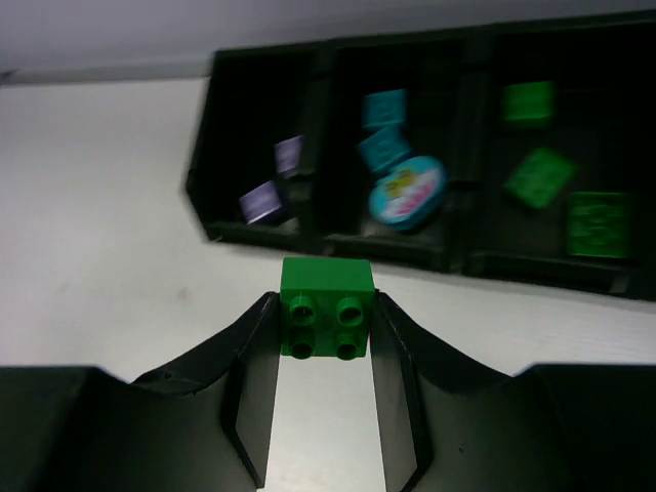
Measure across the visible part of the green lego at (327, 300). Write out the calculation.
Actual size ≈ 3.5 cm
Edge pixels: (326, 355), (328, 258)
Size in the image = √((328 - 326)² + (355 - 258)²) = 97 px
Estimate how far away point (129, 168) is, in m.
0.508
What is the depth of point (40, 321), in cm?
51.5
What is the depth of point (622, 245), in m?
0.276
